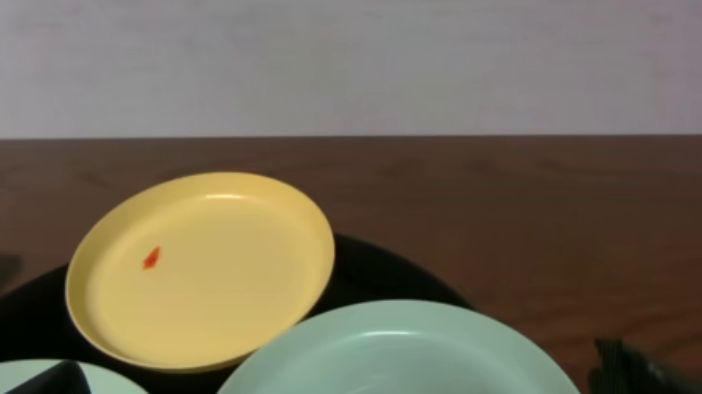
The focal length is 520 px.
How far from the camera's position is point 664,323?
34.5 cm

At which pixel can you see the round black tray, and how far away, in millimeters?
(32, 306), 342 millimeters

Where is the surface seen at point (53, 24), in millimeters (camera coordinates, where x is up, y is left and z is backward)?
(194, 334, -562)

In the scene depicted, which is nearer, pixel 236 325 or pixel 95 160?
pixel 236 325

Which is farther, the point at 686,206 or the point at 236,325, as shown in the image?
the point at 686,206

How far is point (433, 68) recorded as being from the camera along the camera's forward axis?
583 millimetres

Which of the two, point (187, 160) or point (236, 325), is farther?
point (187, 160)

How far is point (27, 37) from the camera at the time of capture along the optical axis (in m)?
0.57

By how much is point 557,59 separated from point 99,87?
1.727 ft

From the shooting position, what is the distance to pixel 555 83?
59.1 cm

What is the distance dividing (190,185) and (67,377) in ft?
1.14

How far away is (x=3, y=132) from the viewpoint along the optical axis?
627mm

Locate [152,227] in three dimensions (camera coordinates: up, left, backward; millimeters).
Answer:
(-23, 155, -393)

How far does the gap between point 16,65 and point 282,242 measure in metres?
0.44

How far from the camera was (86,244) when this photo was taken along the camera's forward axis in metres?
0.36

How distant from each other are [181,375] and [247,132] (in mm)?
375

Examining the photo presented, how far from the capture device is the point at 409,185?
20.37 inches

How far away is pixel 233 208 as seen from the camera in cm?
41.7

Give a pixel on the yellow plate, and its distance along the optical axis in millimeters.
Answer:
(206, 266), 369 millimeters
